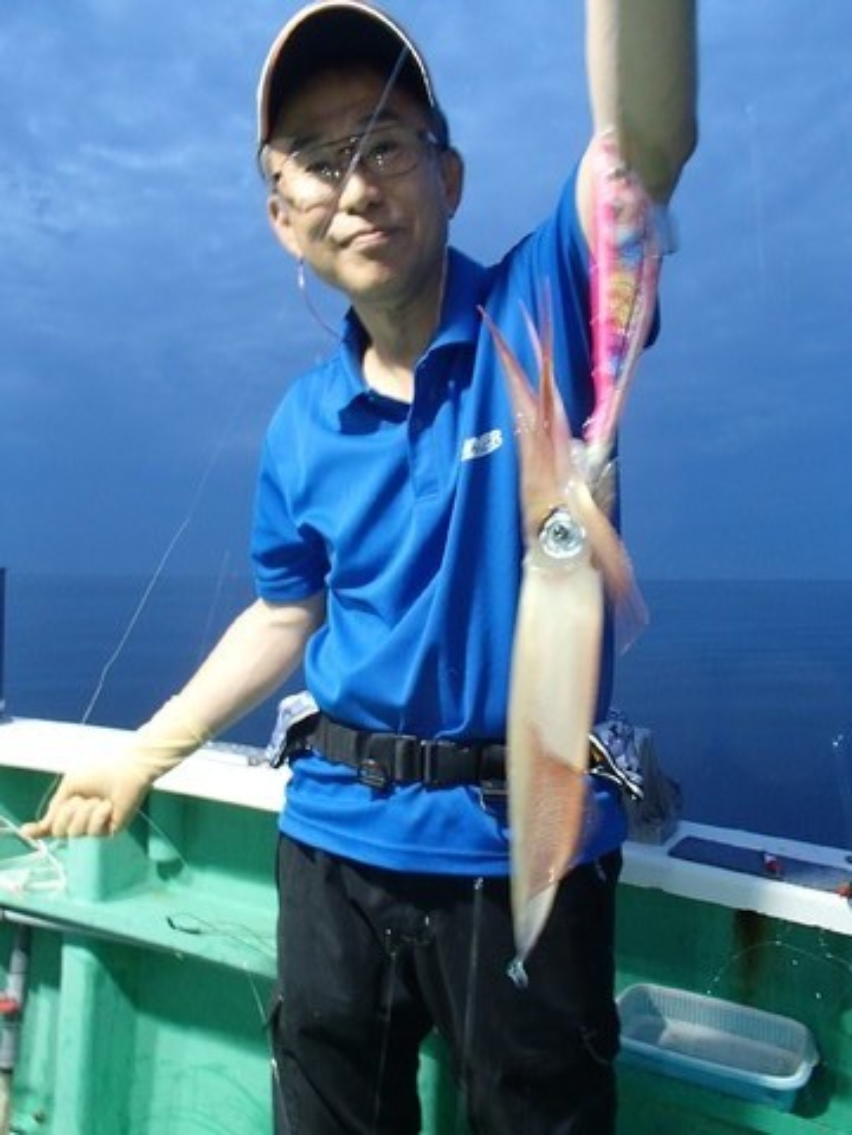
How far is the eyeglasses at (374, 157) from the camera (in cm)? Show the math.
Endpoints: (270, 190), (434, 135)
Real size ≈ 16.5 cm
Size in the image = sqrt((434 - 270)^2 + (190 - 135)^2) = 173 px
Focal length ≈ 920 px
Depth = focal length * real size / size in the image = 920 * 16.5 / 173 = 87.7 cm
